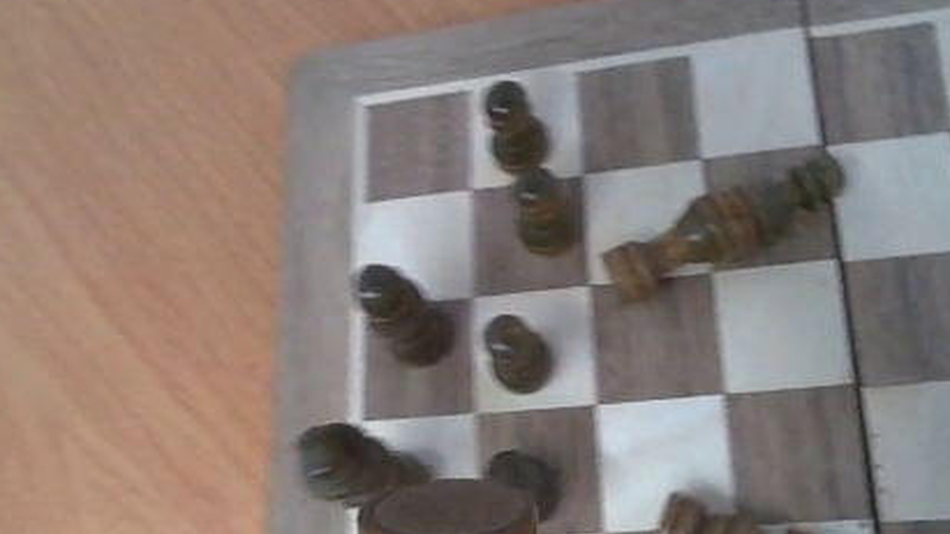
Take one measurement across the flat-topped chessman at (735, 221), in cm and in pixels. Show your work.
Actual size ≈ 5.8 cm
Opposite edges: (610, 272), (844, 178)
Apparent size = √((844 - 610)² + (272 - 178)²) = 252 px
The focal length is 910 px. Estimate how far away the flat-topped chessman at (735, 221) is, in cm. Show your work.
Depth = focal length × actual size / apparent size = 910 × 5.8 / 252 = 20.9 cm
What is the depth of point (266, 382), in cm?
26.8
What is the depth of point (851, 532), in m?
0.196
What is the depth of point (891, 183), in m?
0.214
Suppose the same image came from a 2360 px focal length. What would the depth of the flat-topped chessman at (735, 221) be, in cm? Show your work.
Depth = focal length × actual size / apparent size = 2360 × 5.8 / 252 = 54.3 cm
